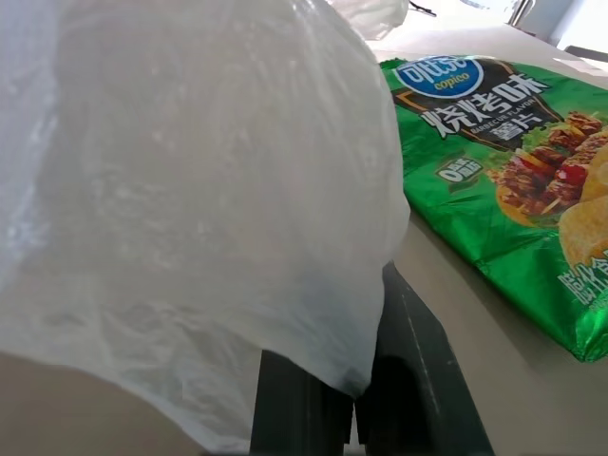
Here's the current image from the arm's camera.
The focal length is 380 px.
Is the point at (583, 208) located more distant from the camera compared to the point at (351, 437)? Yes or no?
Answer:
yes
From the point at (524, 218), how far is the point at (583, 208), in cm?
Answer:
2.3 cm
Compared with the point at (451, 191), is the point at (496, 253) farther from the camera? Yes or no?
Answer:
no
